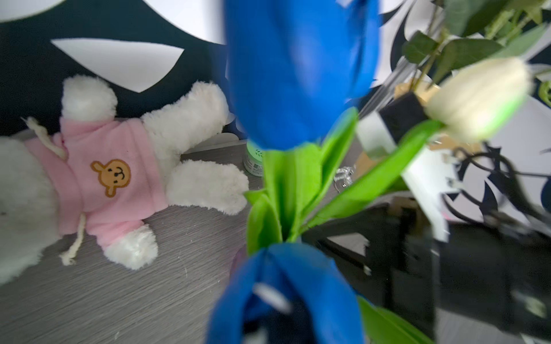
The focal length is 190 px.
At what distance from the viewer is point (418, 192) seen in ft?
0.413

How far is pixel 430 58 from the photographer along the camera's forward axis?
0.225 meters

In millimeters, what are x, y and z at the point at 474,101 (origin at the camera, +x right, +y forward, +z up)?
(97, 96, 30)

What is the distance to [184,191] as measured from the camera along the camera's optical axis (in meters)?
0.251

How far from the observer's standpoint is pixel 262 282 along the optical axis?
0.212 feet

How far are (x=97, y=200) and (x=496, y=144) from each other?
714 mm

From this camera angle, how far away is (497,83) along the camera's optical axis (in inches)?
3.64

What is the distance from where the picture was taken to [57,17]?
17.9 centimetres

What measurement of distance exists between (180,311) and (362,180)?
266 mm

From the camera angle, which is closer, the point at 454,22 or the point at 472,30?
the point at 454,22

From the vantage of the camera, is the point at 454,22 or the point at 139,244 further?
the point at 139,244

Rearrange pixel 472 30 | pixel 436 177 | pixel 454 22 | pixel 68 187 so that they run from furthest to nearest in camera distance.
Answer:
pixel 68 187
pixel 472 30
pixel 454 22
pixel 436 177

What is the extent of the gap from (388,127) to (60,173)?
0.307 meters

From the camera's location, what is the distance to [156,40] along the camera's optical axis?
0.751ft

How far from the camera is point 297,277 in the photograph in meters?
0.063

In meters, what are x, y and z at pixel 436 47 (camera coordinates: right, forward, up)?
(0.173, 0.214, 0.124)

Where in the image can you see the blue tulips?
[298,74]

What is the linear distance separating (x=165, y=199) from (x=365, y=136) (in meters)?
0.248
